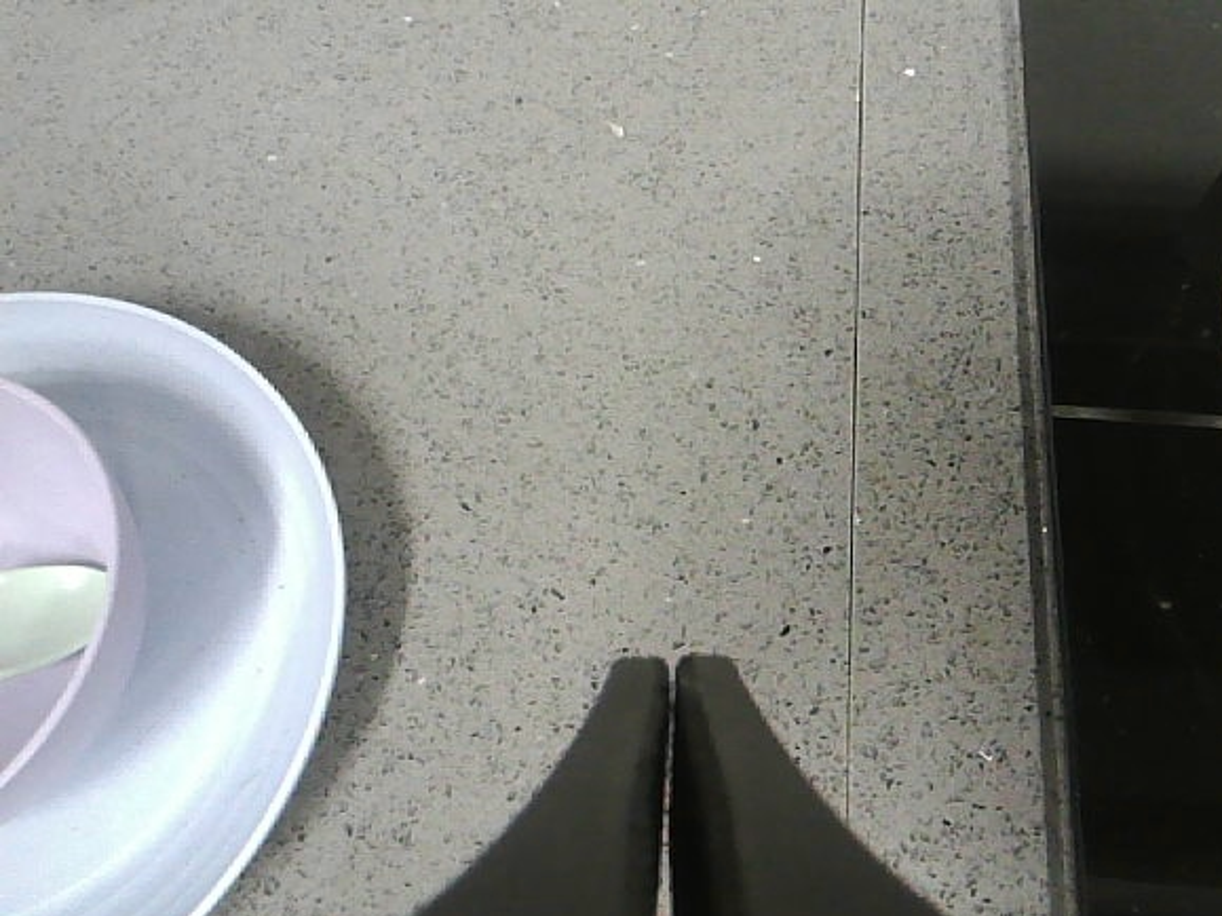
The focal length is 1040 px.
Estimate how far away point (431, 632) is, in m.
0.308
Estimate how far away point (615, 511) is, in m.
0.324
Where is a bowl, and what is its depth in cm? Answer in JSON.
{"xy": [64, 511], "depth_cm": 30.7}
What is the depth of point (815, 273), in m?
0.362
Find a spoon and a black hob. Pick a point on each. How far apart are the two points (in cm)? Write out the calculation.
Spoon: pixel (53, 606), depth ≈ 29.9 cm
Black hob: pixel (1204, 486), depth ≈ 31.9 cm
Difference across the image ≈ 33.9 cm
Depth difference = 31.9 - 29.9 = 2.0 cm
Total distance = sqrt(difference across the image^2 + depth difference^2) = sqrt(33.9^2 + 2.0^2) = 34.0 cm
